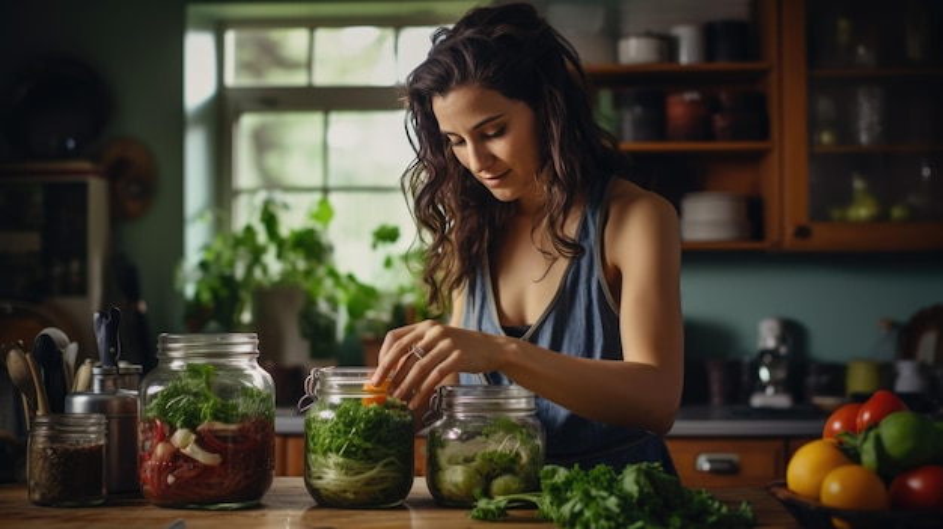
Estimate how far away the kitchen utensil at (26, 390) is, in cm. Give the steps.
Endpoints: (13, 346), (36, 416)
True size: about 11.3 cm
Apparent size = sqrt((36 - 13)^2 + (416 - 346)^2) = 74 px
Focal length: about 1210 px
Depth = focal length * true size / apparent size = 1210 * 11.3 / 74 = 184.8 cm
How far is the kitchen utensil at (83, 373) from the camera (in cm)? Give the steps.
Endpoints: (86, 358), (80, 392)
True size: about 5.3 cm
Apparent size = sqrt((86 - 80)^2 + (392 - 358)^2) = 35 px
Depth = focal length * true size / apparent size = 1210 * 5.3 / 35 = 183.2 cm
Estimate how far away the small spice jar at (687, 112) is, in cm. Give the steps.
Endpoints: (688, 90), (688, 140)
True size: about 16.1 cm
Apparent size = 140 - 90 = 50 px
Depth = focal length * true size / apparent size = 1210 * 16.1 / 50 = 389.6 cm
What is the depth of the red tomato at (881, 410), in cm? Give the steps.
Endpoints: (855, 427), (905, 404)
True size: about 7.0 cm
Apparent size = sqrt((905 - 855)^2 + (427 - 404)^2) = 55 px
Depth = focal length * true size / apparent size = 1210 * 7.0 / 55 = 154.0 cm
